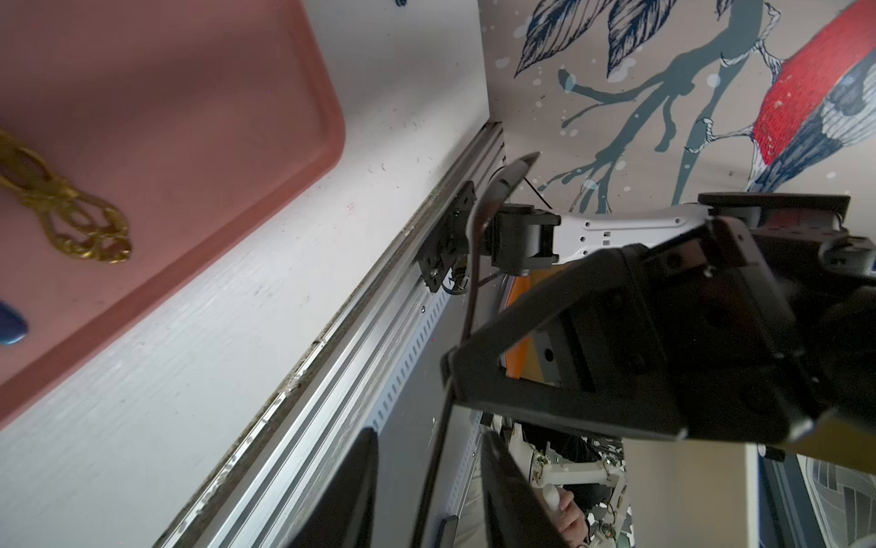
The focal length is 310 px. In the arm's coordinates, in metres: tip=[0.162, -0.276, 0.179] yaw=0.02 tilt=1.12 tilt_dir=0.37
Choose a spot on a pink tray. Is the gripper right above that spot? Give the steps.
Pink tray: at (171, 101)
Spot straight below the gripper: (164, 341)
Error right in the image ≈ 0.014 m
Error up in the image ≈ 0.122 m
Image right, in the arm's axes = (cos(yaw), sin(yaw)) = (cos(0.02), sin(0.02)) = (1.000, 0.020)
Image up, in the arm's axes = (-sin(yaw), cos(yaw)) = (-0.020, 1.000)
Move = error right × image right + error up × image up = 0.014 × (1.000, 0.020) + 0.122 × (-0.020, 1.000) = (0.012, 0.122) m
Goal = tip + move = (0.162, -0.276) + (0.012, 0.122) = (0.174, -0.154) m
Length of the move = √(0.012² + 0.122²) = 0.123 m
Lined up (within 0.02 m)? 0.123 ≥ 0.02, so no
